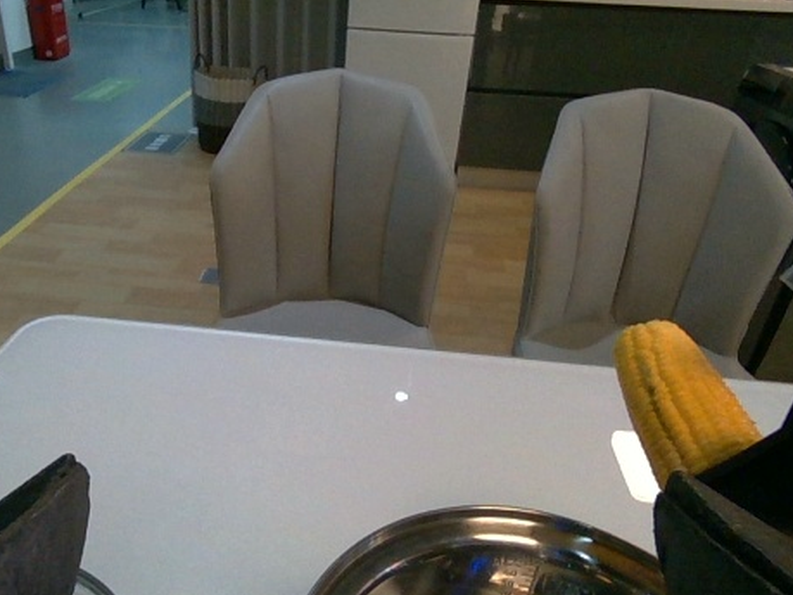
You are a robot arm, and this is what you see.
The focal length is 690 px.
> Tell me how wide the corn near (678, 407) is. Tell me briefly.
The estimated width of the corn near (678, 407) is 0.04 meters.
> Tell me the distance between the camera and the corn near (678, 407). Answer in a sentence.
Seen from the camera, the corn near (678, 407) lies at a depth of 0.28 meters.
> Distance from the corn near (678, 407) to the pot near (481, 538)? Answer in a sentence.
The distance separating the pot near (481, 538) and the corn near (678, 407) is roughly 0.14 meters.
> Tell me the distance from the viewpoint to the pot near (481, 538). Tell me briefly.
The pot near (481, 538) sits 0.38 meters from the camera.
